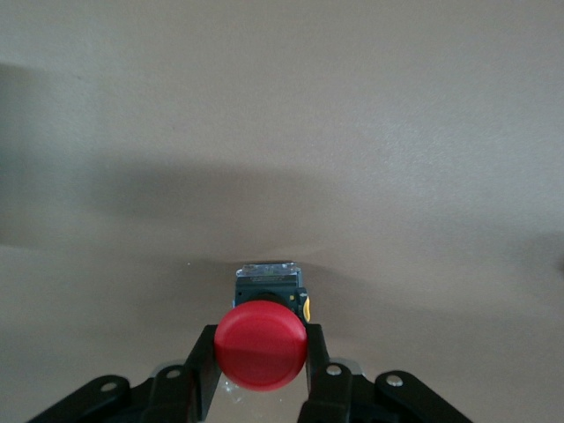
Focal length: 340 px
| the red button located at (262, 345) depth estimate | 0.13 meters |
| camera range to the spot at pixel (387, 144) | 0.20 meters |
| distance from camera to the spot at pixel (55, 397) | 0.23 meters |
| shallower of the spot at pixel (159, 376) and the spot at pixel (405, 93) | the spot at pixel (159, 376) |
